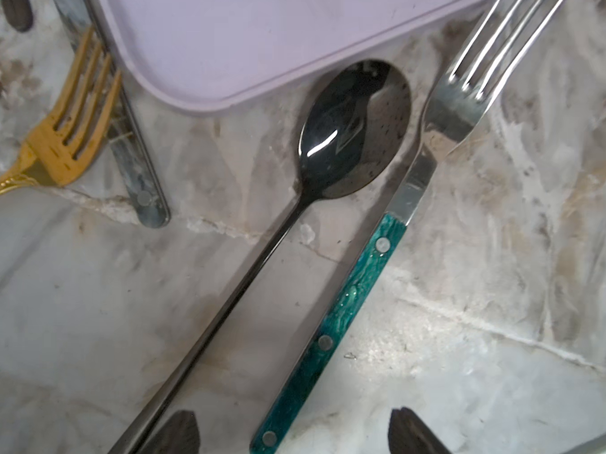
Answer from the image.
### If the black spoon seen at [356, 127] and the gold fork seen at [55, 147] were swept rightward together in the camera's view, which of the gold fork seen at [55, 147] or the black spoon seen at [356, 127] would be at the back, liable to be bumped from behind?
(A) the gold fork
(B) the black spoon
A

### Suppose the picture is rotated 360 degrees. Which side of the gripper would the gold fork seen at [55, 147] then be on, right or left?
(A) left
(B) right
A

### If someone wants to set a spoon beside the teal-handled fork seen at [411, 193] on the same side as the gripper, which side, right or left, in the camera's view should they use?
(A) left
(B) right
A

